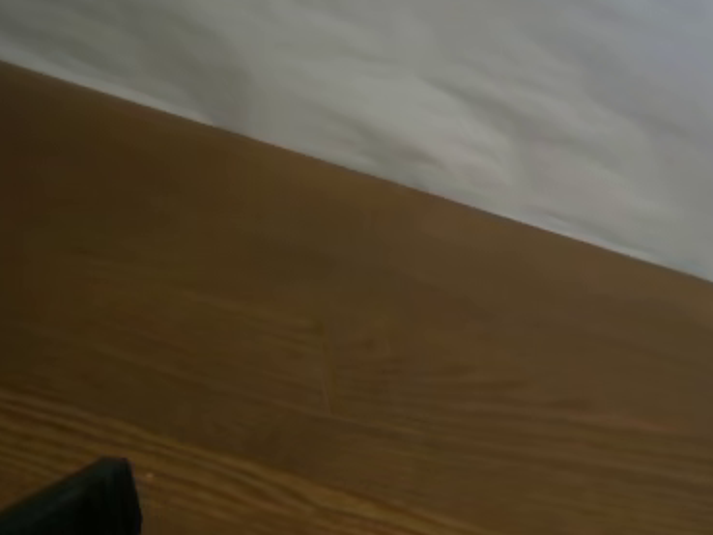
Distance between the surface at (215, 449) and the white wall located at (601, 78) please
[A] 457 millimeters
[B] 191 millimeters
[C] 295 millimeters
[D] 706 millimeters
[A]
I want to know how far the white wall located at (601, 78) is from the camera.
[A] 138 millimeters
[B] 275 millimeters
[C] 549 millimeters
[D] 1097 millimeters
[C]
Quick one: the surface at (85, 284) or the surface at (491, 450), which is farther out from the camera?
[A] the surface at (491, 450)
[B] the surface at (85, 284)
[B]
